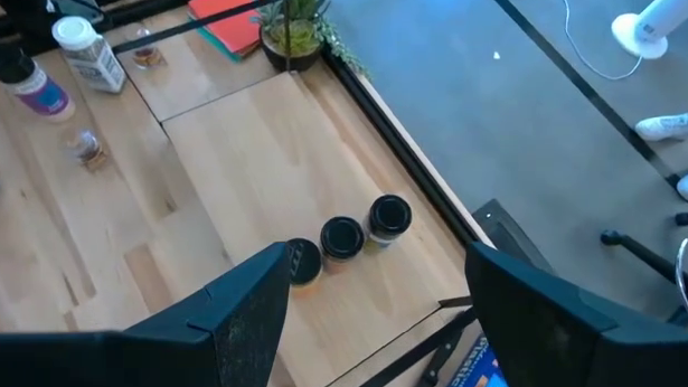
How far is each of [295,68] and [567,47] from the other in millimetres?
1831

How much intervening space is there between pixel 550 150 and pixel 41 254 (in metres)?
1.741

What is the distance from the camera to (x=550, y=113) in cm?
166.1

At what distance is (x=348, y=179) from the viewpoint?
0.500 meters

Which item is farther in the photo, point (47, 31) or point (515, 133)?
point (515, 133)

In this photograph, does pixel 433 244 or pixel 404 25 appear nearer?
pixel 433 244

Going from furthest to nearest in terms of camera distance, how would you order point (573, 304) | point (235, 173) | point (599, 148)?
point (599, 148)
point (235, 173)
point (573, 304)

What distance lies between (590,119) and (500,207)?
46.12 inches

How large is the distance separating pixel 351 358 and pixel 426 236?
204 mm

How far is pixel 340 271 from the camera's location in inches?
17.68

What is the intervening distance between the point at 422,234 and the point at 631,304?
1.332 meters

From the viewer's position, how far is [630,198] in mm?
1534

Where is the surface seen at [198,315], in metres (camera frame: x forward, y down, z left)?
(0.062, 0.021, 0.025)

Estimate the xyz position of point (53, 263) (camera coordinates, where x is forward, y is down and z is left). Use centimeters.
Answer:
(45.9, 8.9, 37.2)

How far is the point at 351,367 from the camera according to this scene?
415mm

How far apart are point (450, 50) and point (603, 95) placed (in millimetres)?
778

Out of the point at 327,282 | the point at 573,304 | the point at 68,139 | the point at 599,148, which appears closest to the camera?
the point at 573,304

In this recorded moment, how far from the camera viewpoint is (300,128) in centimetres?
52.1

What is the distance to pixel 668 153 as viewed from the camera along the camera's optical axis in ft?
5.404

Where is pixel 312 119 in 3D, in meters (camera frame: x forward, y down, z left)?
(0.529, -0.108, 0.046)

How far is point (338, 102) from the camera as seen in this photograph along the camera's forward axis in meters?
0.597

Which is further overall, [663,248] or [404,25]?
[404,25]

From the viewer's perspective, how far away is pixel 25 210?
0.478 m
